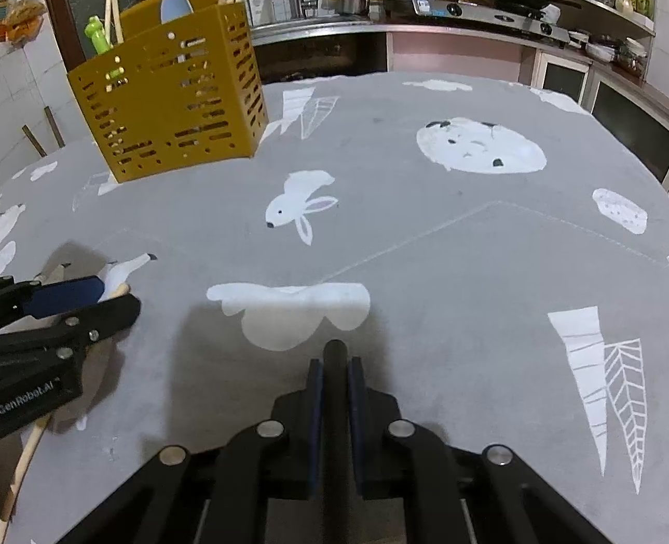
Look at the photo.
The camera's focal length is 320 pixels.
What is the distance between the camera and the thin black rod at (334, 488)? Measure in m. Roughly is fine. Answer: 0.09
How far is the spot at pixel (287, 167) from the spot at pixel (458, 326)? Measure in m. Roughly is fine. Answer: 0.16
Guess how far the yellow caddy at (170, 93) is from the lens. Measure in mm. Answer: 196
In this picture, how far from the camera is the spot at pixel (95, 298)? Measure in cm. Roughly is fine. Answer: 16
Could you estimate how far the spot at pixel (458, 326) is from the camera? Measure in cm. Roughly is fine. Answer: 13
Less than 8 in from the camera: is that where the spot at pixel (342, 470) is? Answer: Yes
